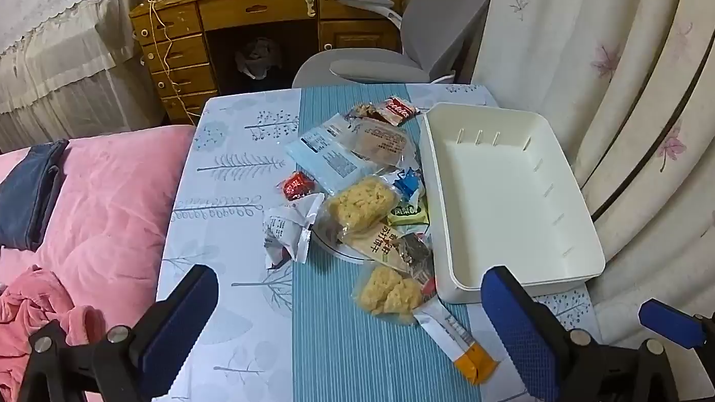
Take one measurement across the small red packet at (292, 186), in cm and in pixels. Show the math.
Actual span ≈ 5.0 cm
Endpoints: (281, 191), (313, 178)
Span in the image = √((313 − 281)² + (191 − 178)²) = 35 px
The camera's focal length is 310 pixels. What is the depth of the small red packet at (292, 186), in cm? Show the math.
Depth = focal length × actual span / span in the image = 310 × 5.0 / 35 = 44.3 cm
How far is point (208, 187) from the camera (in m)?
0.487
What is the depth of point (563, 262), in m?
0.387
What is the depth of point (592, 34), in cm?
30.4
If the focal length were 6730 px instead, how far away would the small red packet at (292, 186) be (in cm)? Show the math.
Depth = focal length × actual span / span in the image = 6730 × 5.0 / 35 = 961.4 cm
